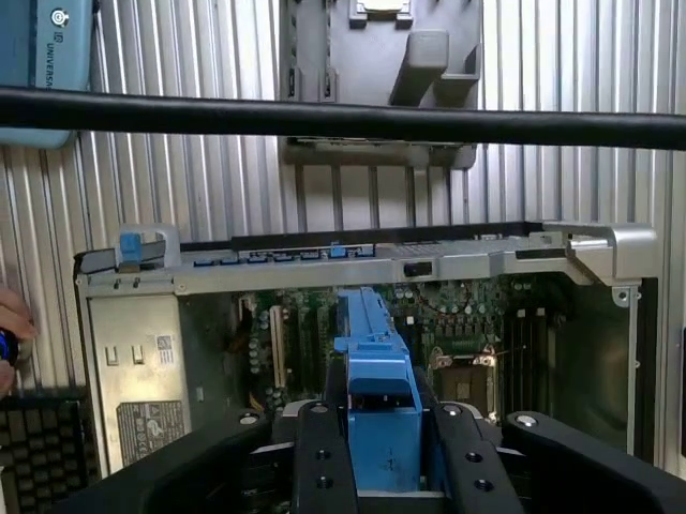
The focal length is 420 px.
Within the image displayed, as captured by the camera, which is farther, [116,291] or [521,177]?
[521,177]

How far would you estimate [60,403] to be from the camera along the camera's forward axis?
18.42 inches

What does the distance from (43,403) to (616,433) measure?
570mm

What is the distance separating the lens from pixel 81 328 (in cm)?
30.6

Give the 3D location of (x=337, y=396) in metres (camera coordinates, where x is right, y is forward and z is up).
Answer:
(-0.002, 0.123, -0.039)

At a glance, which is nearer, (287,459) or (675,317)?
(287,459)

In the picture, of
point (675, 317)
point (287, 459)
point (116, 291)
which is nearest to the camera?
point (287, 459)

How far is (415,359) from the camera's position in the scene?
17.99 inches

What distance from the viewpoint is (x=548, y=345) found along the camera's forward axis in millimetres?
455

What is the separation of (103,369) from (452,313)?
32.9 centimetres

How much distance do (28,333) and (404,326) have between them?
42.4 centimetres

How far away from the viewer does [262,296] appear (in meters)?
0.453

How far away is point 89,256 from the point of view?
31.0 cm

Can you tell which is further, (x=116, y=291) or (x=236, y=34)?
(x=236, y=34)

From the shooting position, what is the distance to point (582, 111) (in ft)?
1.467

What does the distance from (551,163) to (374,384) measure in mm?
424

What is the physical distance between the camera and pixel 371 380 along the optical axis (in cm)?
11.6

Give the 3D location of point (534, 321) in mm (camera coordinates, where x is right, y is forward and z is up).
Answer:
(205, 448, -64)

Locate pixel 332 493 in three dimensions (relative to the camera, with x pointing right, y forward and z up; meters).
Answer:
(-0.002, 0.074, -0.041)

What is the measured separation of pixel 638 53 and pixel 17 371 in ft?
2.549

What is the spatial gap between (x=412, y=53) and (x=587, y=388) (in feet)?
1.058

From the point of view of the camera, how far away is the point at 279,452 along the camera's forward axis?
9.9 cm

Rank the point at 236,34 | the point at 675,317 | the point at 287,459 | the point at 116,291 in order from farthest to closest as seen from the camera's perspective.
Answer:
the point at 675,317, the point at 236,34, the point at 116,291, the point at 287,459
